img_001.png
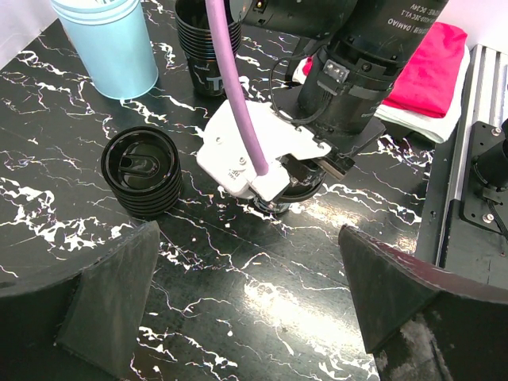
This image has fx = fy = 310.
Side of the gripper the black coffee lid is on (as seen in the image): left
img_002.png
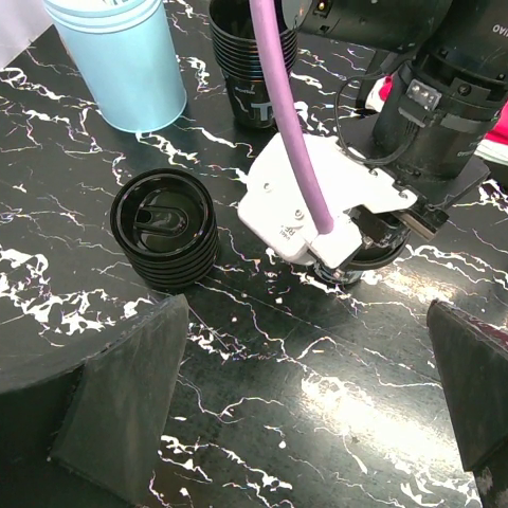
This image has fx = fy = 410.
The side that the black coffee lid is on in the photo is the left.
